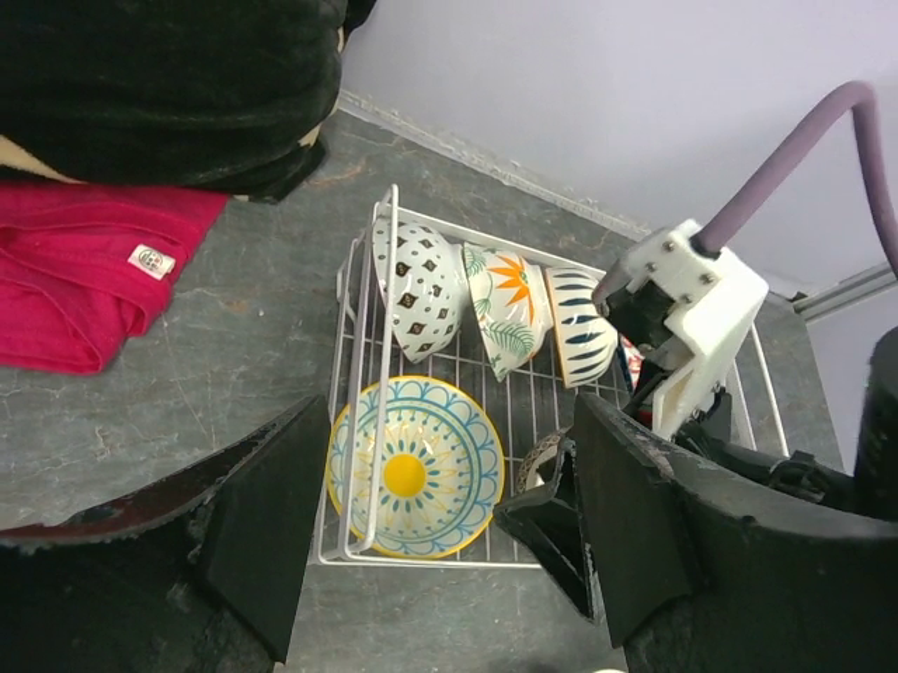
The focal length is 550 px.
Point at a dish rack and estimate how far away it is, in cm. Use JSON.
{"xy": [528, 405], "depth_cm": 55.4}
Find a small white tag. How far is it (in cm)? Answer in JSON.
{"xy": [145, 258], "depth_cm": 40.0}
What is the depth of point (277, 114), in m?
0.406
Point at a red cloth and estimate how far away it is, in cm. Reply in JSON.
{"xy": [73, 293], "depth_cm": 37.5}
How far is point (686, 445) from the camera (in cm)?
20.6
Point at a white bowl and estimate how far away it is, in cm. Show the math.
Position in the image: (510, 297)
Endpoints: (496, 249), (526, 360)
Size in pixels = sqrt((526 - 496)**2 + (360 - 249)**2) = 115 px
True size ~ 9.1 cm
Distance = focal length * true size / size in pixels = 550 * 9.1 / 115 = 43.5 cm
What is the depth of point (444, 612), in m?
0.432
